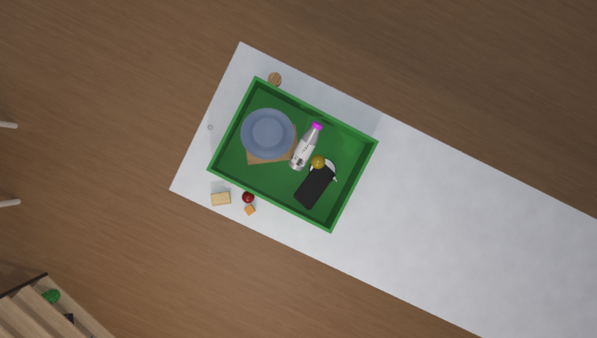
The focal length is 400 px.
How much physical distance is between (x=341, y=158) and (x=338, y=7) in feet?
3.741

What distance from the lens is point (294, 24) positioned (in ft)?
6.741

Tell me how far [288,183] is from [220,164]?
0.713 feet

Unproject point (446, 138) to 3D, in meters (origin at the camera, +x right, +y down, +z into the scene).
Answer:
(0.780, -0.159, 2.115)

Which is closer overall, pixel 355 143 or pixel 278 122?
pixel 278 122

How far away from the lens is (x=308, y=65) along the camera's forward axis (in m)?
2.063

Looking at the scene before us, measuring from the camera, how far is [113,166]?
6.607ft

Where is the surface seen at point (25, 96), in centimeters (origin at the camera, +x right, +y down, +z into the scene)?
(-136.7, -36.4, 198.1)

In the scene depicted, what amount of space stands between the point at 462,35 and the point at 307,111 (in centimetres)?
133.8

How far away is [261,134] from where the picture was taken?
3.756ft

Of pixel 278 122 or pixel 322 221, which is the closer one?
pixel 278 122

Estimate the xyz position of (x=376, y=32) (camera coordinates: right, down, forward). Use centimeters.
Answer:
(40.7, -70.8, 208.1)

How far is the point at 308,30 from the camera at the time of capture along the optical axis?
206.0 centimetres

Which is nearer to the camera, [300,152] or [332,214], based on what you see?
[300,152]

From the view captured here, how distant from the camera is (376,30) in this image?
81.93 inches

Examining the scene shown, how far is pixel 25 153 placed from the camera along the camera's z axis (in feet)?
6.516

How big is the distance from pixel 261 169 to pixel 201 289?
109.0cm

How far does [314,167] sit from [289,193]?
0.478ft

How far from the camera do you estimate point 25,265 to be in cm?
199.7

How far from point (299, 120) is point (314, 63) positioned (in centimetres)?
90.7

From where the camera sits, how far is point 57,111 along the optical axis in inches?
78.41
